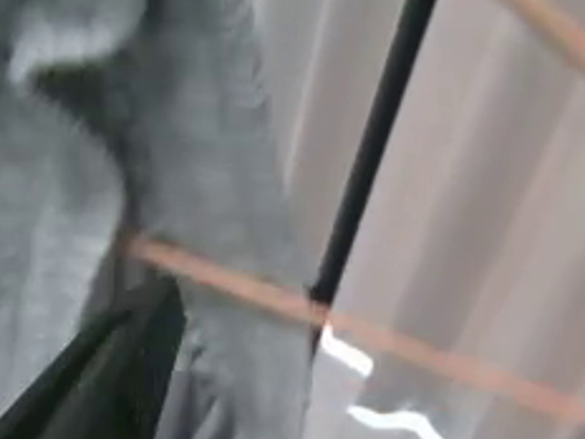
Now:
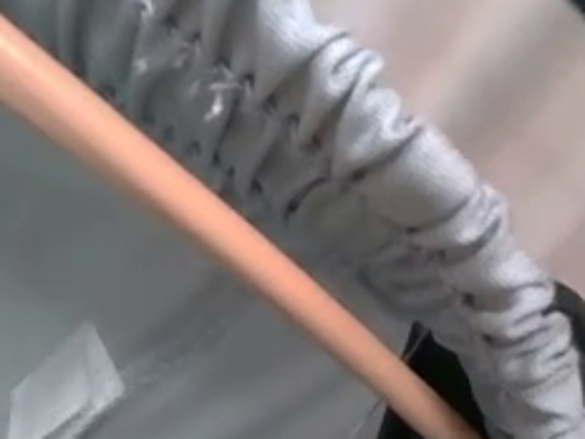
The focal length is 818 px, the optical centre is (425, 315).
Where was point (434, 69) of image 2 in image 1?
out of view
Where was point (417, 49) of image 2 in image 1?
out of view
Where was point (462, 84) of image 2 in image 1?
out of view
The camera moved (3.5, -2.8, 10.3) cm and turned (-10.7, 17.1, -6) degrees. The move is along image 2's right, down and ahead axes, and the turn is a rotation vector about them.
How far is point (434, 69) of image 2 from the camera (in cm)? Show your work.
Same point in image 1: out of view, so can't triangulate
Depth by eye ≈ 106.2 cm
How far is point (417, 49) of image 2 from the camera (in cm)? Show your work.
Same point in image 1: out of view, so can't triangulate
Depth by eye ≈ 106.2 cm
